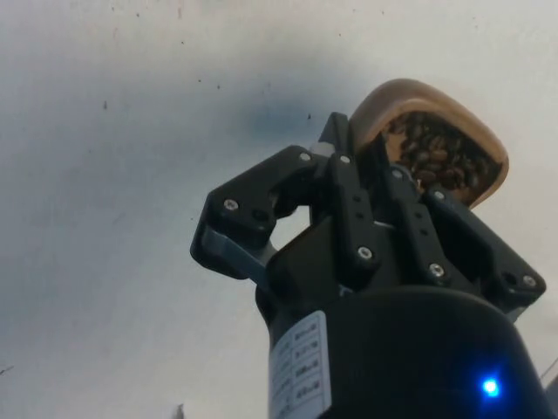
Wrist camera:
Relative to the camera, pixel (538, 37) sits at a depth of 35.0 cm.
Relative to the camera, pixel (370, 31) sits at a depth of 32.5 cm.
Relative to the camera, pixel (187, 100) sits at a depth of 32.6 cm.
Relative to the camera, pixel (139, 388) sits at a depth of 47.3 cm.
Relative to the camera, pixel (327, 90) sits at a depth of 34.1 cm.
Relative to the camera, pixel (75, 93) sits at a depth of 31.0 cm.
